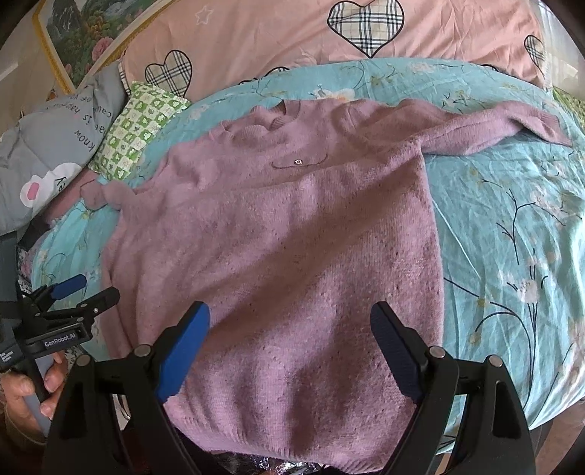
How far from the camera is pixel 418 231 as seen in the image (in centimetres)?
15.6

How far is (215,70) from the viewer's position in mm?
513

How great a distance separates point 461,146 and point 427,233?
0.473 ft

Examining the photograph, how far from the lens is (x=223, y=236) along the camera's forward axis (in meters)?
0.243

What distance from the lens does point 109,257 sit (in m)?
0.290

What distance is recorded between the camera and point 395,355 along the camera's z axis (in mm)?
78

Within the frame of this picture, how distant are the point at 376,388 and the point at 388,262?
0.275ft

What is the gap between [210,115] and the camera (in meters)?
0.503

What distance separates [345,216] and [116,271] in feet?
1.027

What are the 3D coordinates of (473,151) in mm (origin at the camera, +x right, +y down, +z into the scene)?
(216, -104, 200)

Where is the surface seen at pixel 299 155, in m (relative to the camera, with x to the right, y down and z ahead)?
(0.010, -0.113, 0.307)

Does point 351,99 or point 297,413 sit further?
point 351,99

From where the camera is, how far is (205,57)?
47.3 centimetres

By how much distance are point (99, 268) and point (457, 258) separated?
0.495m

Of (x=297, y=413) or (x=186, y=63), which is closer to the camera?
(x=297, y=413)

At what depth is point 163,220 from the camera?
0.278 metres

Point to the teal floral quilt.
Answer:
(509, 226)

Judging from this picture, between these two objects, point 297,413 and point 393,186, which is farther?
point 393,186
